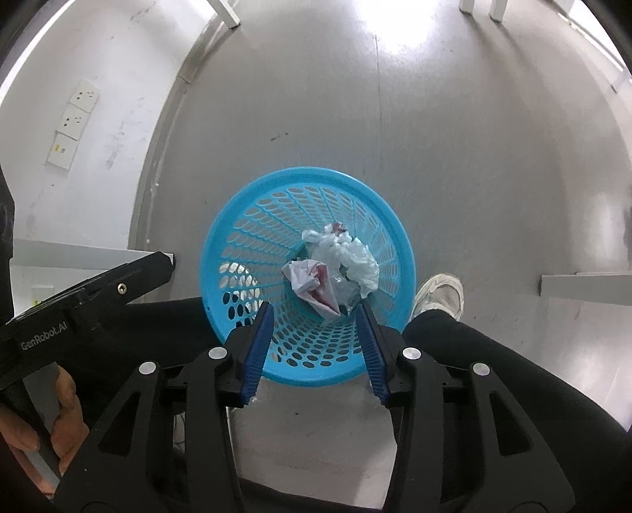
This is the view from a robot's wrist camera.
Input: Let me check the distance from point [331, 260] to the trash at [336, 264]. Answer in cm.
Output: Around 1.2 cm, point to point.
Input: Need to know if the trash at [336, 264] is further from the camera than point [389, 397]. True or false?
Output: True.
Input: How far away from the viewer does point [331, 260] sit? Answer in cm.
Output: Estimated at 41.0 cm.
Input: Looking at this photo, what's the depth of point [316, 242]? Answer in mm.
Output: Estimated at 422 mm.
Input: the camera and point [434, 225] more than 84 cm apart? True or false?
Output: False.
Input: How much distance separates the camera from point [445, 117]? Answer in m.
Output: The depth is 0.461 m.
